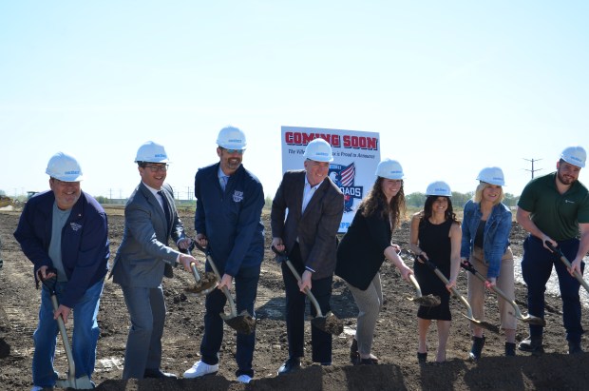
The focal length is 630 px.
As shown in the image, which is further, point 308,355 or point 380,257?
point 308,355

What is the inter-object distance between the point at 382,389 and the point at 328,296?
946 mm

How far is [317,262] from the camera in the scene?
5520 millimetres

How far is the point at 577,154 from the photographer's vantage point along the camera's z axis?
641 centimetres

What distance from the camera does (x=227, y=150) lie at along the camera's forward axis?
532 centimetres

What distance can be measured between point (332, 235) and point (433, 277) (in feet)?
4.04

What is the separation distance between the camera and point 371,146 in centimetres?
1081

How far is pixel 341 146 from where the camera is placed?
1052 centimetres

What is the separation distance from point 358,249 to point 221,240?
1.27 meters

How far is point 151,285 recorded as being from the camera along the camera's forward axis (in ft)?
17.0

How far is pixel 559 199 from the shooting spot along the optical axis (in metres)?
6.55

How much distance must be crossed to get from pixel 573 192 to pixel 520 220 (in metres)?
0.60

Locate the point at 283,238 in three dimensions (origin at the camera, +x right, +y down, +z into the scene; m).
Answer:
(-0.10, 0.40, 5.88)

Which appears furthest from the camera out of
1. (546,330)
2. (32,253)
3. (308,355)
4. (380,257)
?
(546,330)

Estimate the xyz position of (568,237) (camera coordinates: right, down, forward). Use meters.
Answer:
(2.90, 0.44, 6.68)

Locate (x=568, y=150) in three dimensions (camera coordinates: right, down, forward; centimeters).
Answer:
(279, -45, 643)

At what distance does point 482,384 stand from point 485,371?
0.57 feet

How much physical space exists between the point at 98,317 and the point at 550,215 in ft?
18.7

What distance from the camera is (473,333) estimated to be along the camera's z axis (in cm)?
642

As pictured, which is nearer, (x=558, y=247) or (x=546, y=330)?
(x=558, y=247)

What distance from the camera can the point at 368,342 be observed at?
5883 millimetres

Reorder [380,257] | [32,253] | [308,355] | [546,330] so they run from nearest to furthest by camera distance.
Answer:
[32,253] → [380,257] → [308,355] → [546,330]

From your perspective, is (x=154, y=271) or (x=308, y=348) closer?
(x=154, y=271)
